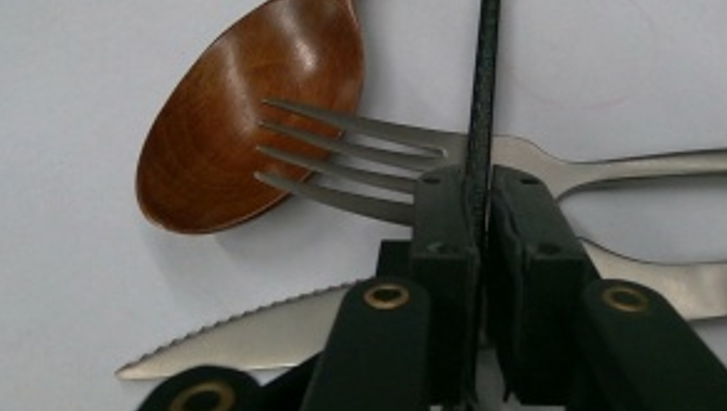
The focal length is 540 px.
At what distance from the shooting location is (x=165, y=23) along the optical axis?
0.151 metres

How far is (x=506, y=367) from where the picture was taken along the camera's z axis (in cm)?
7.6

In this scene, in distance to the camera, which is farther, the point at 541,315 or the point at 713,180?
the point at 713,180

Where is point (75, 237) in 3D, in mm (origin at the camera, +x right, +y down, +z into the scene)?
(-65, 7, 131)

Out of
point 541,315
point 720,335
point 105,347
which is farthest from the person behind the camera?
point 105,347

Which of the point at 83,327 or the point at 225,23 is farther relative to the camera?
the point at 225,23

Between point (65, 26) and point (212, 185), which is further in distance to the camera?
point (65, 26)

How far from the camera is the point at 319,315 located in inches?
4.45

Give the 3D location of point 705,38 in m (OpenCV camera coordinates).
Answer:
(0.084, -0.041, 0.121)

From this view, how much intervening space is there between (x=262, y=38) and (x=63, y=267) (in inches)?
2.66

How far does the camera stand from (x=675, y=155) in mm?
111

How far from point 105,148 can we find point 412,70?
3.05 inches

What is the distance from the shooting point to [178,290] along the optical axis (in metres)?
0.122

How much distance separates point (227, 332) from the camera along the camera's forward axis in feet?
0.381

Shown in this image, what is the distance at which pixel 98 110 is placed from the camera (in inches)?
5.63

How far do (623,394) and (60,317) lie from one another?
0.377 ft

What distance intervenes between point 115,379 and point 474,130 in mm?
90

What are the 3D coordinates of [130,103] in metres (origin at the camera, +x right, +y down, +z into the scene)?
(-0.058, -0.026, 0.142)

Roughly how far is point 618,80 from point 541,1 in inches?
1.18

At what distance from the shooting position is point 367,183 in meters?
0.118

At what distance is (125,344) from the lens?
119 millimetres

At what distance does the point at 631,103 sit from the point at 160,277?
11.3 centimetres

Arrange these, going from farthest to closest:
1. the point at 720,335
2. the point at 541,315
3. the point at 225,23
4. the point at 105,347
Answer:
the point at 225,23 → the point at 105,347 → the point at 720,335 → the point at 541,315
